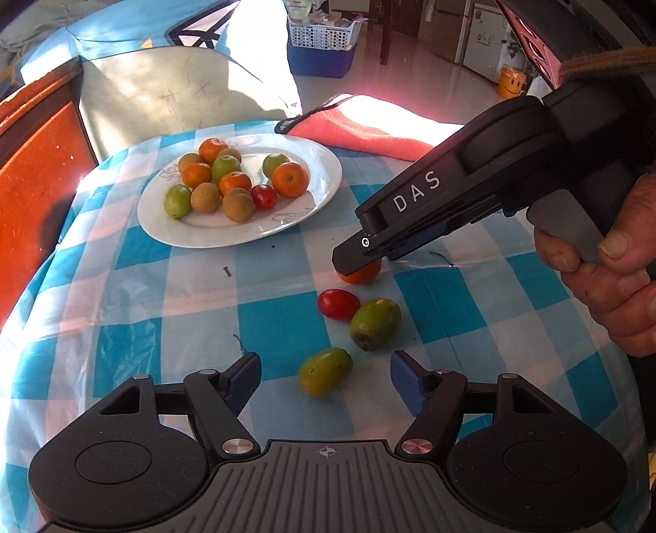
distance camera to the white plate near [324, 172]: 11in
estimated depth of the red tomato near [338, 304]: 7in
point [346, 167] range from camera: 12in
